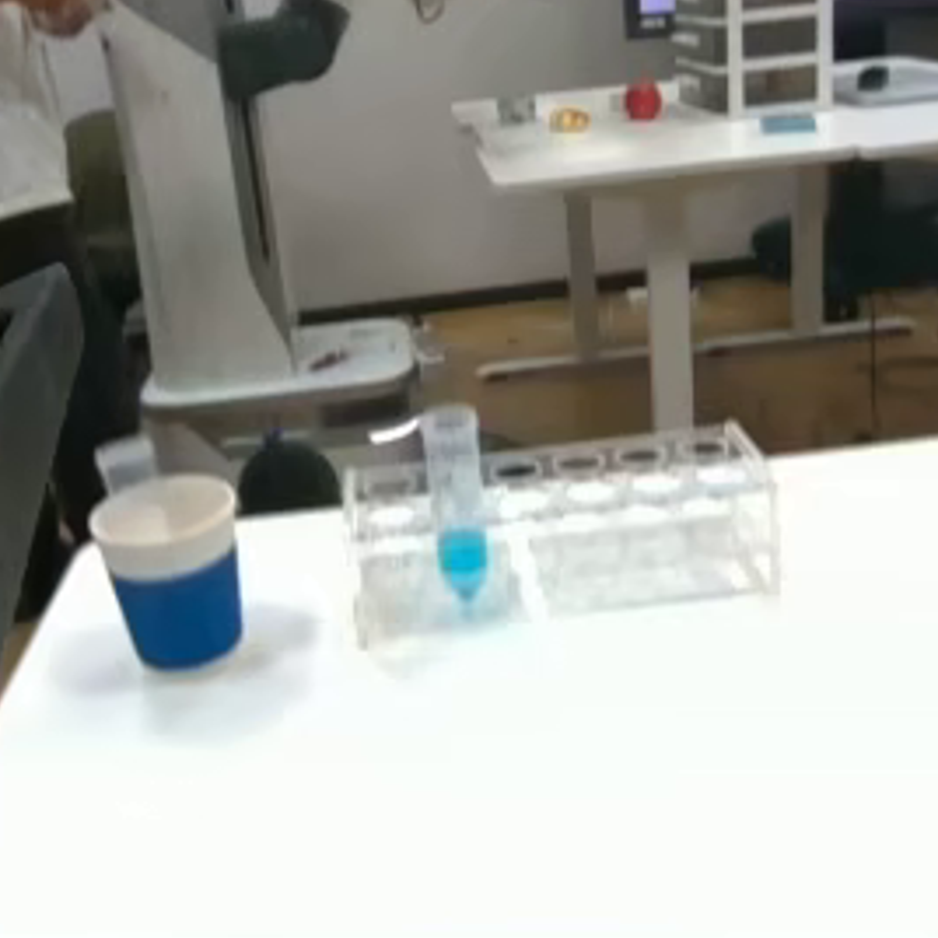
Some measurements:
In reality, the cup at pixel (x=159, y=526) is 6 cm wide.
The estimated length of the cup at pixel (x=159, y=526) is 10 cm.
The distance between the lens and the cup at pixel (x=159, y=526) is 62 cm.
